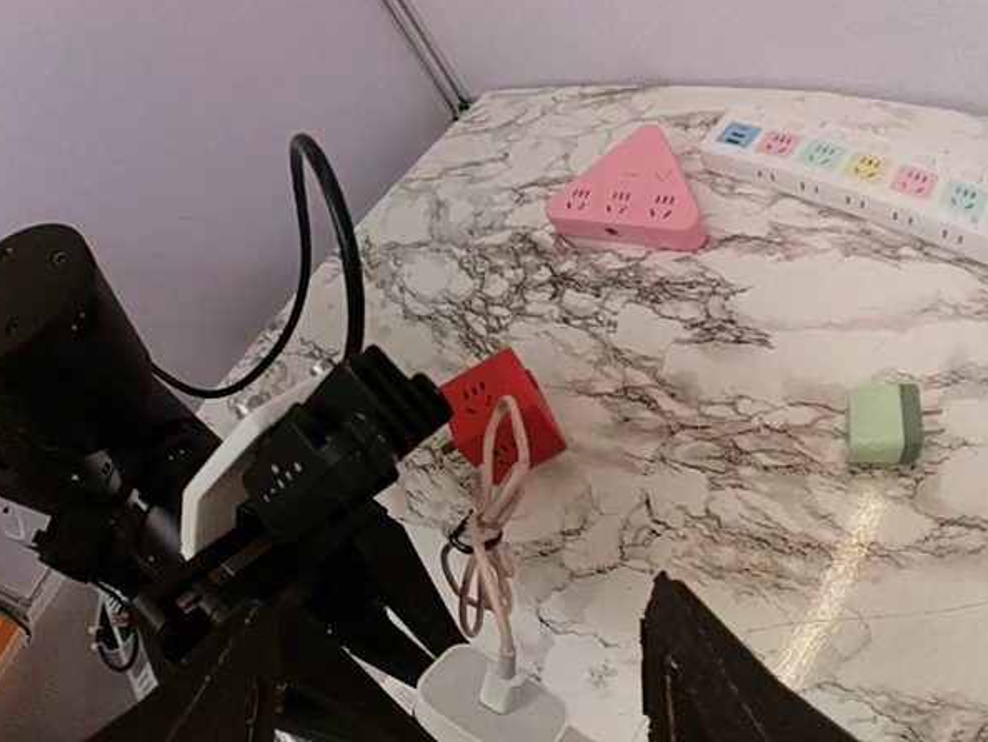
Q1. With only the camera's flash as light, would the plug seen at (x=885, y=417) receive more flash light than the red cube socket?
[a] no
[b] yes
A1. [b] yes

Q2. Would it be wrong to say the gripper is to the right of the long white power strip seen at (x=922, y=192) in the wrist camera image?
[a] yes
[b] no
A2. [a] yes

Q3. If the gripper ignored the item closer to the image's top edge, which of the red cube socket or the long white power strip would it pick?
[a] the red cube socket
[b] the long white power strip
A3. [a] the red cube socket

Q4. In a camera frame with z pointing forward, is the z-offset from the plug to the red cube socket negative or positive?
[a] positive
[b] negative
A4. [a] positive

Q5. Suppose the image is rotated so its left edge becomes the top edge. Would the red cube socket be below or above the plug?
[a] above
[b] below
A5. [a] above

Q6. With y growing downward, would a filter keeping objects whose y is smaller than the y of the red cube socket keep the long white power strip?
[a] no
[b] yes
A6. [b] yes

